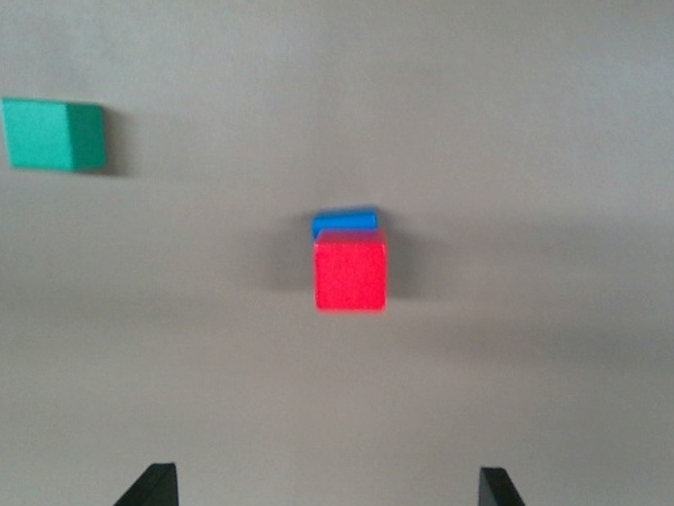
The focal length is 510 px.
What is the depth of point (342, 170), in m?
0.422
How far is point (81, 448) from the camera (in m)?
0.506
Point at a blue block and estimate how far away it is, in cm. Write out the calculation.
Position in the image: (347, 217)
Opposite edges: (311, 226), (376, 215)
Span in pixels = √((376 - 311)² + (226 - 215)²) = 66 px
Real span ≈ 5.1 cm
Distance from the camera = focal length · real span / span in pixels = 510 · 5.1 / 66 = 39.4 cm
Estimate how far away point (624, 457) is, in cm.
50.2
